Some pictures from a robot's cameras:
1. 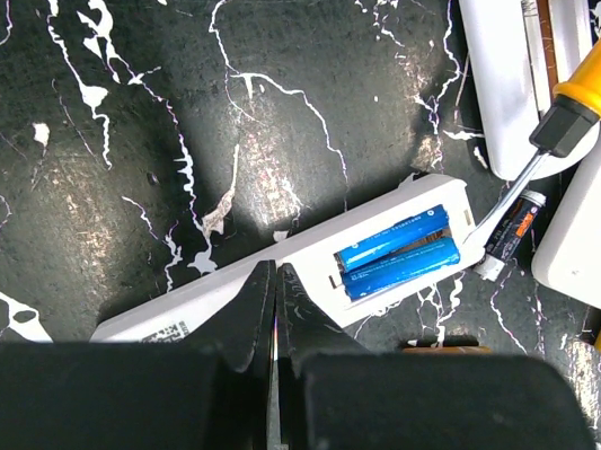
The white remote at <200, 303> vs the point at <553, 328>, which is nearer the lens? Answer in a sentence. In this photo, of the white remote at <200, 303> and the point at <553, 328>, the one closer to the camera is the white remote at <200, 303>.
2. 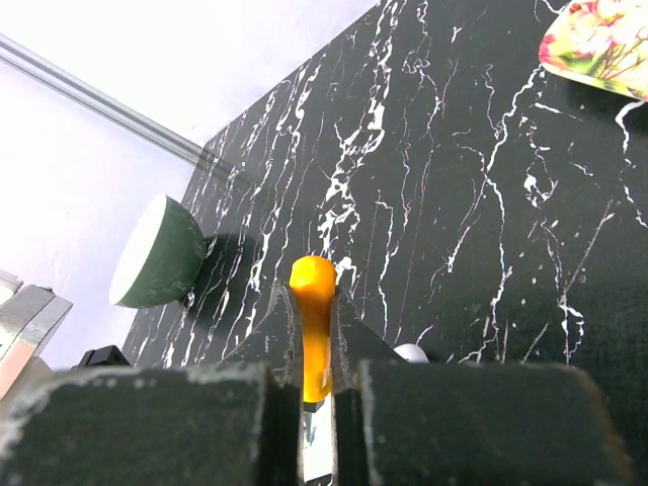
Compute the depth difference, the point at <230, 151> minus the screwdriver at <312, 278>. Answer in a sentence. The extra depth of the point at <230, 151> over the screwdriver at <312, 278> is 51cm.
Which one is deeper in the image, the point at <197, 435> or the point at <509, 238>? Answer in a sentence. As for the point at <509, 238> and the point at <197, 435>, the farther away is the point at <509, 238>.
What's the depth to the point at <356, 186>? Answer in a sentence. The camera's distance to the point at <356, 186> comes out to 32cm.
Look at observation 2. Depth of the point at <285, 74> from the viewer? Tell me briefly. The point at <285, 74> sits 57cm from the camera.
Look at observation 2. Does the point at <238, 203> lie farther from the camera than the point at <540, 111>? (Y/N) Y
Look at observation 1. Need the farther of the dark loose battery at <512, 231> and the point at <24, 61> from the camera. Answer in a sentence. Comparing how far the dark loose battery at <512, 231> and the point at <24, 61> are from the camera, the farther is the dark loose battery at <512, 231>.
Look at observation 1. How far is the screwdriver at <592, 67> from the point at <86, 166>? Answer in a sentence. A straight line from the screwdriver at <592, 67> to the point at <86, 166> would be 17cm long.
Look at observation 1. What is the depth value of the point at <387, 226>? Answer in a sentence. The z-distance from the camera to the point at <387, 226> is 16cm.
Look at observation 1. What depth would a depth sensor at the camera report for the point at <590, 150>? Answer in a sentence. The z-distance from the camera to the point at <590, 150> is 19cm.
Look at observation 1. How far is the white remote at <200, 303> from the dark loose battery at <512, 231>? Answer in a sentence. The actual distance between the white remote at <200, 303> and the dark loose battery at <512, 231> is close to 13cm.
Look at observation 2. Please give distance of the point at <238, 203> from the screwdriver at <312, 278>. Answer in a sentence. The distance from the point at <238, 203> to the screwdriver at <312, 278> is 40cm.
